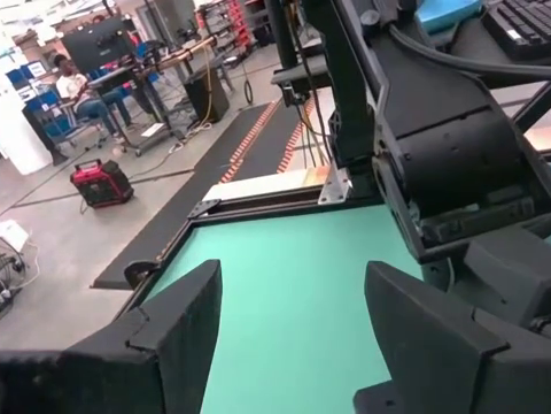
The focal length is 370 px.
(1) Work out how far the surface at (471,321) is from the camera's viewpoint.
Solution: about 2.7 in
(2) i need the depth for the surface at (401,304)
Solution: about 3.4 in
(3) camera to the surface at (79,219) distance pls
Solution: about 147.5 in
(4) The surface at (271,397) — depth?
Solution: about 16.7 in
(5) Is the distance from the camera to the surface at (218,162) smaller than the distance from the camera to the surface at (502,125)? True or false?
Solution: false
(6) How far back from the lens is the surface at (327,190)?
Solution: about 28.9 in
(7) How far do you reckon the surface at (271,397) is from the surface at (401,304)?
Solution: about 15.5 in
